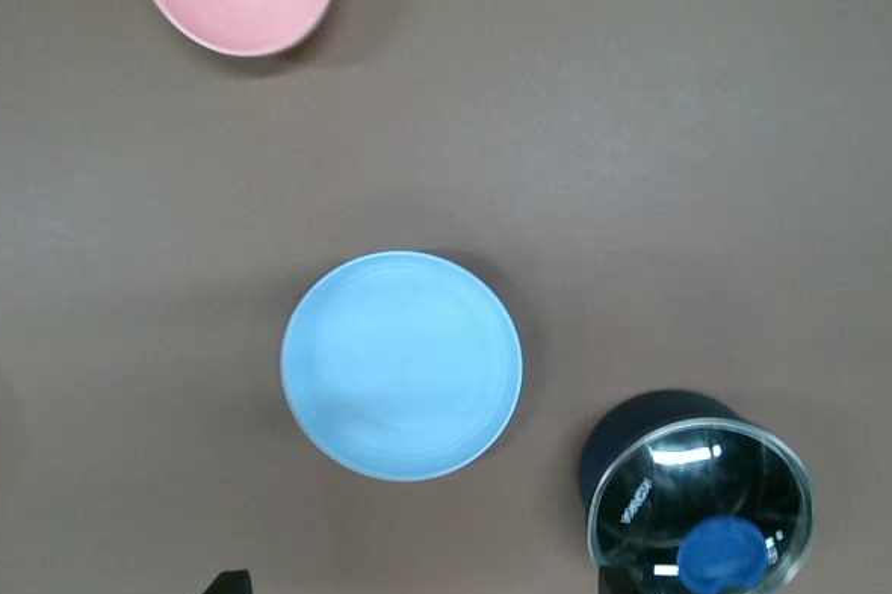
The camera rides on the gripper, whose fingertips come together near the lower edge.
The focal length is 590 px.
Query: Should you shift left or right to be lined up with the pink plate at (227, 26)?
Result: It's left for the pink plate at (227, 26).
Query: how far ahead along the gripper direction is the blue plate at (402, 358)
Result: Roughly 35.0 cm.
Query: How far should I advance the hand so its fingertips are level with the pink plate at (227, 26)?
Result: It's 30.7 cm.
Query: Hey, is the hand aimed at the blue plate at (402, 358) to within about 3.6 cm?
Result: nope
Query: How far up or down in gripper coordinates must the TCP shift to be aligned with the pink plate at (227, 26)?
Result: It's 28.1 cm up.
